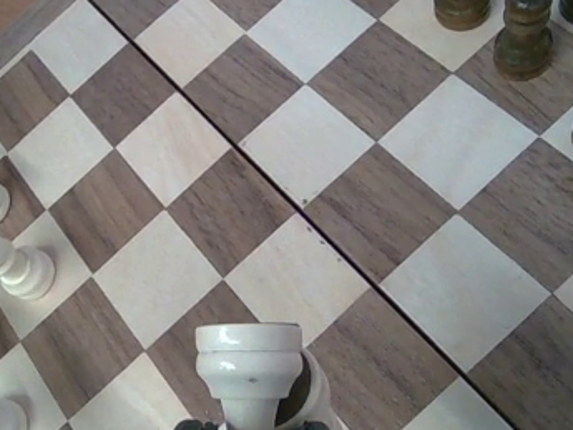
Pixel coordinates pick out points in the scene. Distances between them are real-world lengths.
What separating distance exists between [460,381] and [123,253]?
10.1 centimetres

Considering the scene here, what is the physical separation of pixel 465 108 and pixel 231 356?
0.121 meters

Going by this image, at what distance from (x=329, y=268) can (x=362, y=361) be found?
2.6 centimetres

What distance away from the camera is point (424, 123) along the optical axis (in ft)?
0.605

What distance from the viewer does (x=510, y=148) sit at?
6.91 inches

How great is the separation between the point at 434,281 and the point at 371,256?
1.7 centimetres

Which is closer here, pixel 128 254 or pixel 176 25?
pixel 128 254

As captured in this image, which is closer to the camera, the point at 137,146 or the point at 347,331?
the point at 347,331

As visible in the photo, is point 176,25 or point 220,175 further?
point 176,25

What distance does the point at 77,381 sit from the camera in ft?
0.597

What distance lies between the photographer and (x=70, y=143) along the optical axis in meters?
0.214

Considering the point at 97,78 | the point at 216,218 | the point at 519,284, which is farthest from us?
the point at 97,78

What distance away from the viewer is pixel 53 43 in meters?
0.234

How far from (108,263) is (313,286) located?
0.064 meters

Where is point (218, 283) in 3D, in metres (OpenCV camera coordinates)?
(-0.019, 0.019, 0.182)

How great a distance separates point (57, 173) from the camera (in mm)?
211

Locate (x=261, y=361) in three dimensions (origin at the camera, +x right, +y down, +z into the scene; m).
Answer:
(-0.003, 0.020, 0.088)

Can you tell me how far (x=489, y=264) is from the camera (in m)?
0.165

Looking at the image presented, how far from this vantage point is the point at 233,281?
18.1 cm

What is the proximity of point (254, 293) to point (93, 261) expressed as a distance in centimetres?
5.3

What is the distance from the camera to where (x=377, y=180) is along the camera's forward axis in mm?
181

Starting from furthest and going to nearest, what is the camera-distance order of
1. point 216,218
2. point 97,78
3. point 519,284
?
point 97,78
point 216,218
point 519,284

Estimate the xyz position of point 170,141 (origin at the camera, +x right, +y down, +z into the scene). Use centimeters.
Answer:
(-3.7, -2.3, 20.4)
